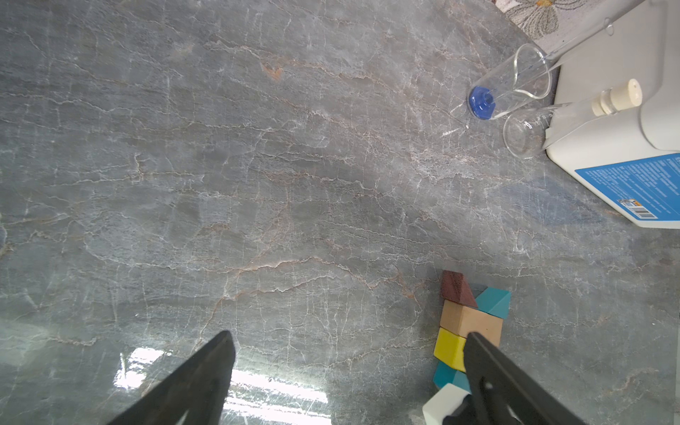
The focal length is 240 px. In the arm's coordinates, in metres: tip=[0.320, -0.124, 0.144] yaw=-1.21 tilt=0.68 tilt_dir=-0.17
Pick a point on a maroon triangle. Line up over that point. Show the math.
Maroon triangle: pixel (457, 291)
Spot straight below the gripper: (291, 284)
Gap right in the picture: about 0.169 m
Gap up in the picture: about -0.014 m
Picture right, in the arm's axes = (cos(yaw), sin(yaw)) = (cos(-1.21), sin(-1.21)) = (0.353, -0.936)
Picture up, in the arm's axes = (-sin(yaw), cos(yaw)) = (0.936, 0.353)
Move = gap right * picture right + gap up * picture up = 0.169 * (0.353, -0.936) + (-0.014) * (0.936, 0.353) = (0.047, -0.163) m
Goal = tip + move = (0.320, -0.124) + (0.047, -0.163) = (0.367, -0.287) m
Distance to move = sqrt(0.047^2 + (-0.163)^2) = 0.170 m
Lined up already (within 0.02 m)? 0.170 >= 0.02, so no
